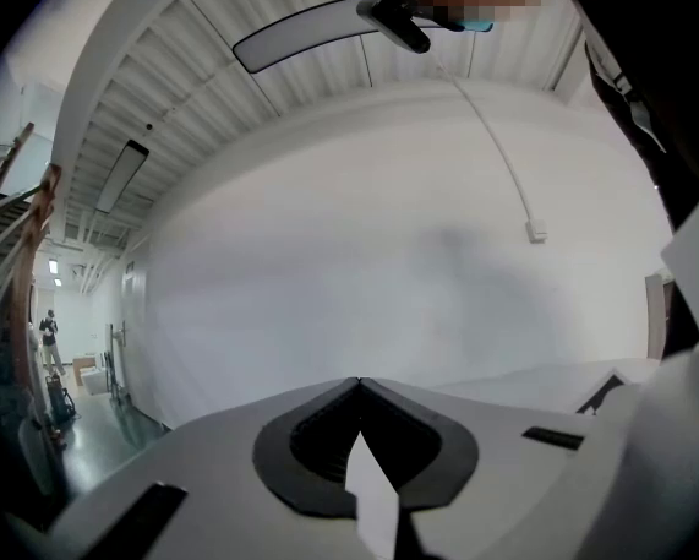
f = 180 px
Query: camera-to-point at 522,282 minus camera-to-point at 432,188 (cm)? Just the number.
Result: -16.0
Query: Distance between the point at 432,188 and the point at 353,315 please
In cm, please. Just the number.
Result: 66.7
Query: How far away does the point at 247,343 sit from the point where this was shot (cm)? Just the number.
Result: 88.8
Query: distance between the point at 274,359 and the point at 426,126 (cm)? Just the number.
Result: 144.5
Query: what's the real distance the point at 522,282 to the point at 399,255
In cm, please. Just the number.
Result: 53.1
